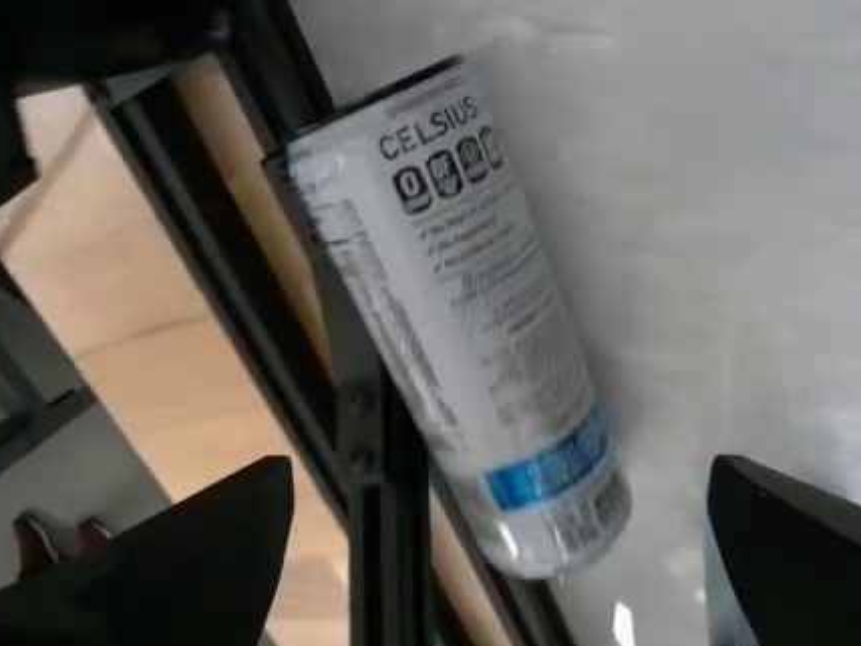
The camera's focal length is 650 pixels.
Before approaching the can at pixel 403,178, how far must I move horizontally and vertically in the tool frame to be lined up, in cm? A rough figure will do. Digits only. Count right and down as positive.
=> -2, -4
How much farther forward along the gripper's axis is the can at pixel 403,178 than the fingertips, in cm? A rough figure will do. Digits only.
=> 7
